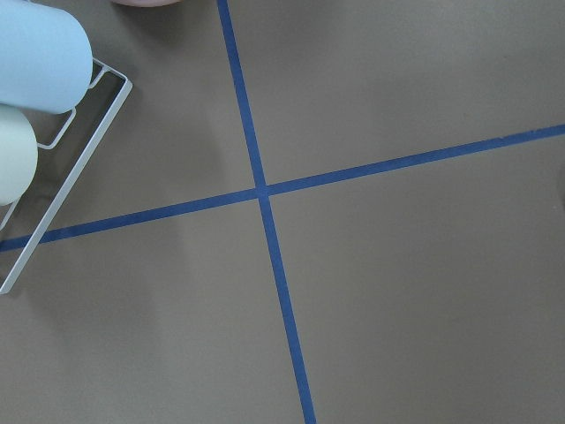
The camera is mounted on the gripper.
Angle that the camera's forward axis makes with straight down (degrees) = 5°
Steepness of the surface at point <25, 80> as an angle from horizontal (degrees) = 72°
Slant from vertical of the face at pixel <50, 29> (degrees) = 39°
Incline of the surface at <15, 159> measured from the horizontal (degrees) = 68°
